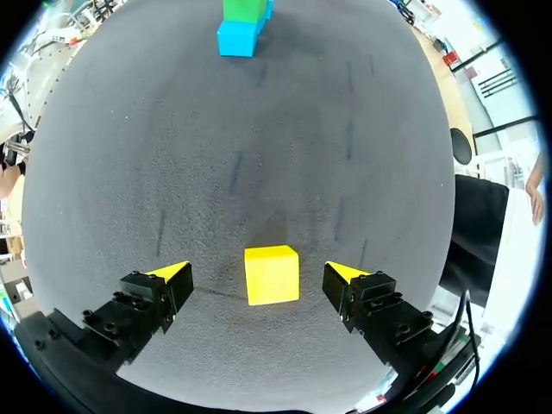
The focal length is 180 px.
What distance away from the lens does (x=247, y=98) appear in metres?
0.125

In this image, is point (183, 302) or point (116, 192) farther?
point (116, 192)

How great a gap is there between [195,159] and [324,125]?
4.01 inches

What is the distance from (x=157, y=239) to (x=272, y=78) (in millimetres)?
157

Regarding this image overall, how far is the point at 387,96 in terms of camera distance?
0.455 feet

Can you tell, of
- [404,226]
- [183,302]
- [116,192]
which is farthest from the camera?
[404,226]

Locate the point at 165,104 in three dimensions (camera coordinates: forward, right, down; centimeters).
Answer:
(11.9, -8.3, -8.0)

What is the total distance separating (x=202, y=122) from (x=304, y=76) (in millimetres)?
97

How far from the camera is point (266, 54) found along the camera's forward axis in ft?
0.420

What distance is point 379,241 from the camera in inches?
5.22

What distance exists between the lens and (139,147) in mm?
117

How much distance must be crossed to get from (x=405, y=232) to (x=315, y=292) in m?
0.106

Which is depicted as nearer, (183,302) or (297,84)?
(183,302)

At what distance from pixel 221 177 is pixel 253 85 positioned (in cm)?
8.0

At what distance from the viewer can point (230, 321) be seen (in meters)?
0.120

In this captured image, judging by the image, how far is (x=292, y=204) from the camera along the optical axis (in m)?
0.126

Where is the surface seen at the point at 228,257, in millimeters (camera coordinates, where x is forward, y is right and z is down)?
(122, -25, 39)

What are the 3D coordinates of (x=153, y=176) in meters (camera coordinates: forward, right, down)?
(0.118, -0.084, -0.019)

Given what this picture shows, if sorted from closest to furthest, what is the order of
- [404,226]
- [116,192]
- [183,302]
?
[183,302] → [116,192] → [404,226]

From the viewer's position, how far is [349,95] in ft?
0.439

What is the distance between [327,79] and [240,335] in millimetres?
236

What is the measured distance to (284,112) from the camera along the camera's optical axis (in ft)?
0.419

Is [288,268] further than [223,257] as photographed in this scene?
No
